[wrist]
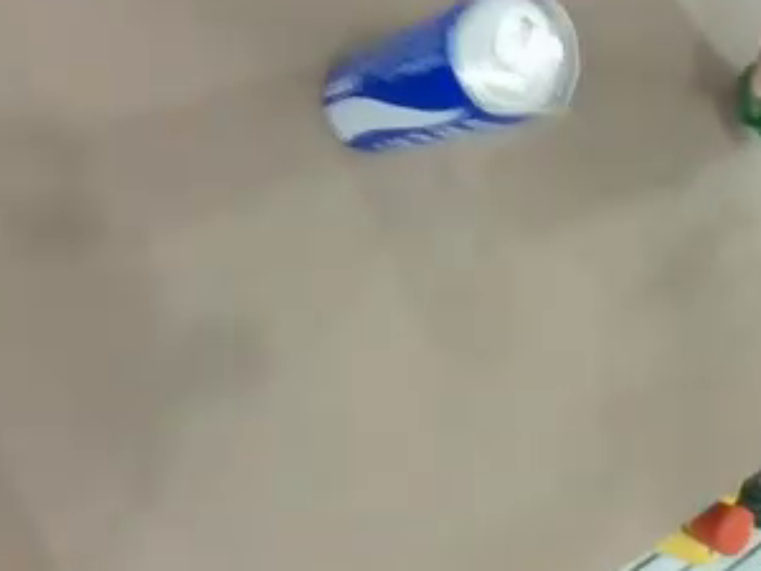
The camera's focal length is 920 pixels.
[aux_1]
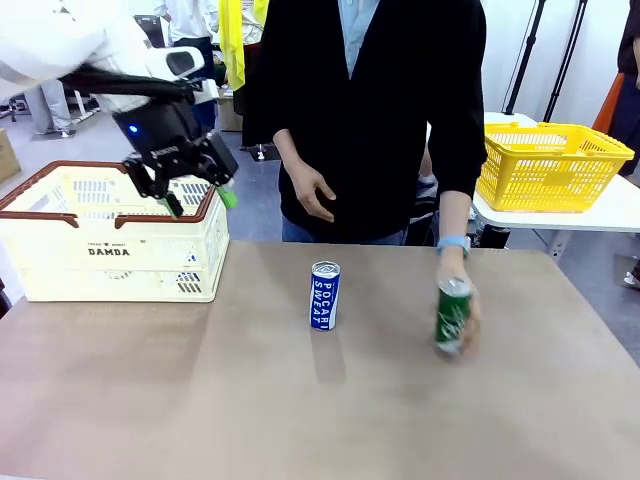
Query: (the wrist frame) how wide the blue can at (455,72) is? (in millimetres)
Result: 44 mm
